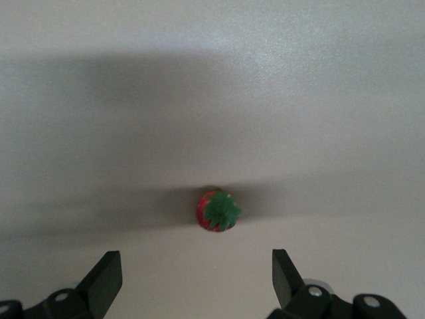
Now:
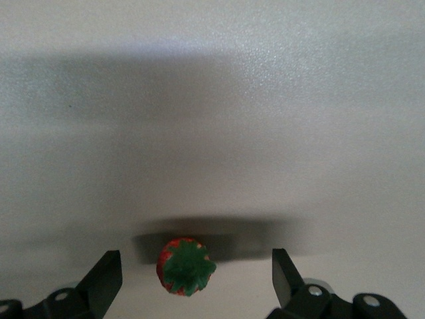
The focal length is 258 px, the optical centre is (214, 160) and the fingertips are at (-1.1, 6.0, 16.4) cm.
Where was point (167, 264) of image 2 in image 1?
[206, 206]
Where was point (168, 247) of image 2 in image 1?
[204, 196]
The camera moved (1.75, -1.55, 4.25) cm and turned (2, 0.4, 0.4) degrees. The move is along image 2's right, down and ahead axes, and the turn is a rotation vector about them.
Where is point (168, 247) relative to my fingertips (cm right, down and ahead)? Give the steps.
In image 1: (204, 196)
Lens distortion: small
With the camera's turn undone = (204, 196) rotated by (-2, -0.4, -0.4) degrees = (202, 205)
Parallax in y = 205 - 247 = -42 px
Pixels from centre = 205 - 160 = 45 px
Depth = (focal length * move down - pixels from centre * move ahead) / parallax = (258 * (-1.55) - 45 * 4.25) / (-42) = (-399.9 - 191.25) / (-42) = -591.15 / (-42) = 14.1 cm
Right of the camera = (x - centre x) * depth / focal length = (168 - 214) * 14.1 / 258 = -2.5 cm
Down from the camera = (y - centre y) * depth / focal length = (247 - 160) * 14.1 / 258 = 4.8 cm
From the fingertips = (right, down, depth) - fingertips = (-2.5, 4.8, 14.1) - (-1.1, 6.0, 16.4) = (-1.4, -1.2, -2.3) cm
Between the fingers? maybe
